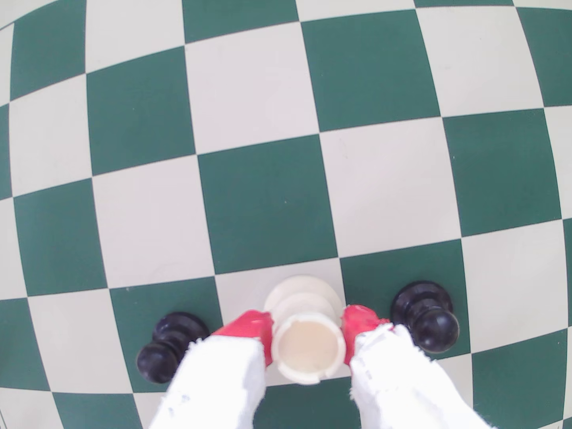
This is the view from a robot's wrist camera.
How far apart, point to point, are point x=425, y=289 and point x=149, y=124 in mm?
99 millimetres
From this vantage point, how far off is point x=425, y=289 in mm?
135 millimetres
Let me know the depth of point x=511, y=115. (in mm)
138 millimetres
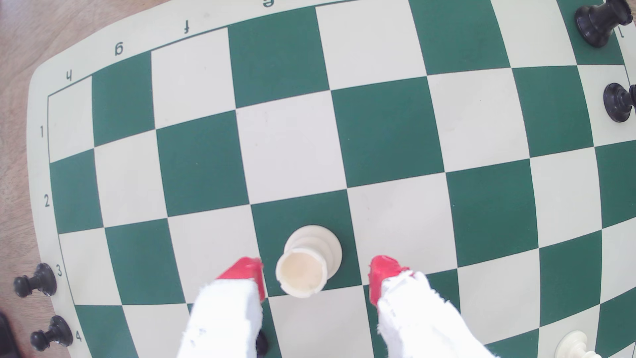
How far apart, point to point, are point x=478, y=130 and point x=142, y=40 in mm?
151 millimetres
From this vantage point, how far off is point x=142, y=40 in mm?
158 millimetres
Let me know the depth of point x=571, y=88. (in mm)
146 millimetres
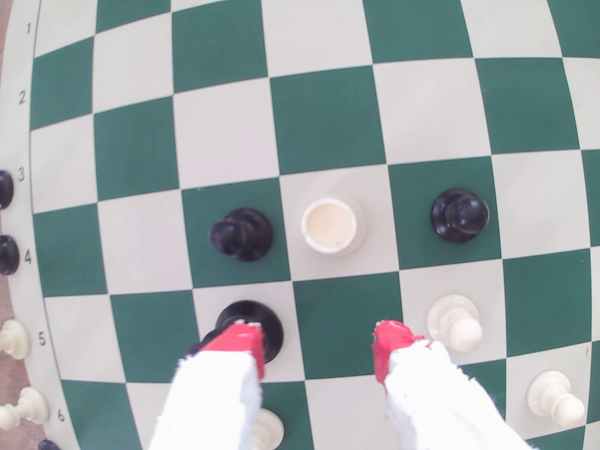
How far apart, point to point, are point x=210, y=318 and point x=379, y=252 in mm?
66 millimetres
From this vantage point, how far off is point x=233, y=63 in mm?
182 millimetres
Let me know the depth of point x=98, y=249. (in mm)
192 millimetres
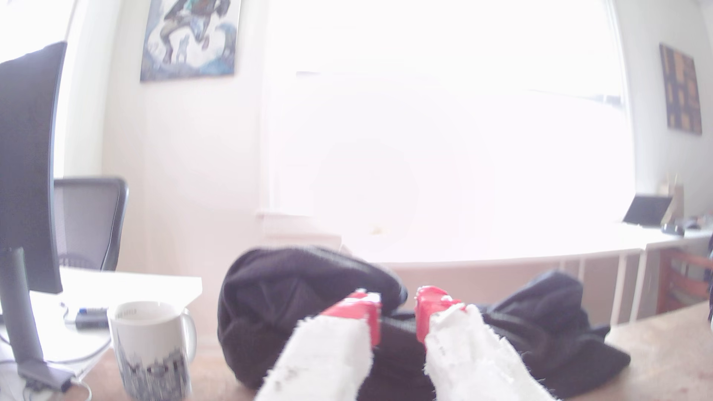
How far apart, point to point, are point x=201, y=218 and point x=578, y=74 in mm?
1559 millimetres
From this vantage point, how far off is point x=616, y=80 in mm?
1663 millimetres
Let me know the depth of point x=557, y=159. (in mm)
1660 millimetres
